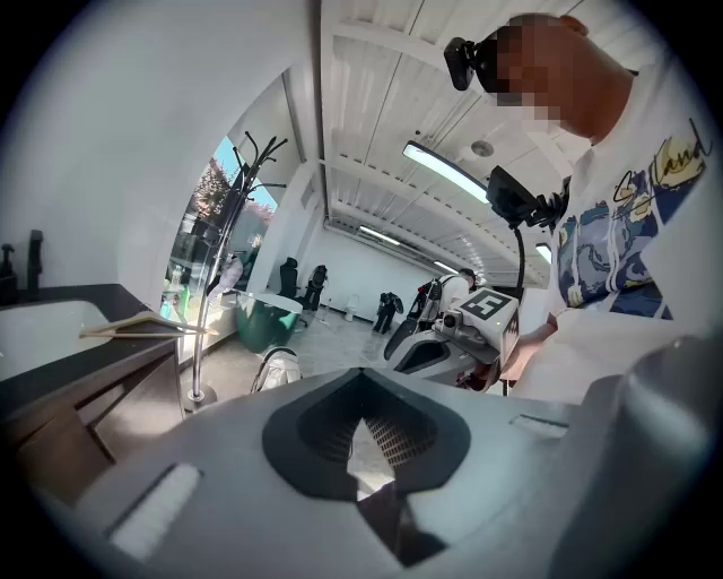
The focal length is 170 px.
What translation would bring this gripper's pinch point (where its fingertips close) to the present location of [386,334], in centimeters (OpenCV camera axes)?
(65.2, 116.6, 423.1)

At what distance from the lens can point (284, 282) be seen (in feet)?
9.40

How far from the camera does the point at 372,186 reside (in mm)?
2741

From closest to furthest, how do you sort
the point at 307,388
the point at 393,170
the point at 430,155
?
the point at 307,388, the point at 430,155, the point at 393,170

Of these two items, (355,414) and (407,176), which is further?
(407,176)

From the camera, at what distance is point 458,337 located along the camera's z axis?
203mm

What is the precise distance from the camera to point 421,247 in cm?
419.3

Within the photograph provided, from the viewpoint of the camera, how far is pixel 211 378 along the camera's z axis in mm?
1016

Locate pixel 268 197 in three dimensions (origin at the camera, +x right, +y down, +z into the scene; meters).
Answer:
(-1.144, -1.108, 1.803)

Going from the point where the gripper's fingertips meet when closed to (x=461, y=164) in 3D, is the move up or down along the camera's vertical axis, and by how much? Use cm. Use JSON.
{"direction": "up", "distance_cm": 147.1}

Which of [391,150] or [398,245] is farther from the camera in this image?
[398,245]

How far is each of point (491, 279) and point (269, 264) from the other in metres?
5.17

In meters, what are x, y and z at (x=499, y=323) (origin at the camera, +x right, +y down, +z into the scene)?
(0.159, 0.042, 0.163)

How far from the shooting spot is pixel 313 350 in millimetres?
2247

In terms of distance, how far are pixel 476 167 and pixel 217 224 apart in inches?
107.82

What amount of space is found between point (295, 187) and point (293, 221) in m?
0.64

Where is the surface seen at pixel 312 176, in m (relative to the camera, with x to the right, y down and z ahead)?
(-0.813, -1.828, 2.477)

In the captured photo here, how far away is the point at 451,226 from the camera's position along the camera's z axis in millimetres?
3000

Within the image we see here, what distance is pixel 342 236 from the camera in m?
4.50

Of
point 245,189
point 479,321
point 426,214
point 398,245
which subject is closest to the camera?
point 479,321

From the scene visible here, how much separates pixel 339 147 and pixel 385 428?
288.3 cm

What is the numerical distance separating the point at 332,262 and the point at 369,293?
51.24 inches

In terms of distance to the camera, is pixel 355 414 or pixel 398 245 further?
pixel 398 245

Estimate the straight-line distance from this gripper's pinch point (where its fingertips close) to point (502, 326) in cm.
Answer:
16.1

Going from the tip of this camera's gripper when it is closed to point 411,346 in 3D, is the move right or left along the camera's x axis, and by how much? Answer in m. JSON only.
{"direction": "right", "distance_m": 0.056}

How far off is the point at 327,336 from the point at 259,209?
221.6 centimetres

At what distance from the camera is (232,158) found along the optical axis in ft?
3.43
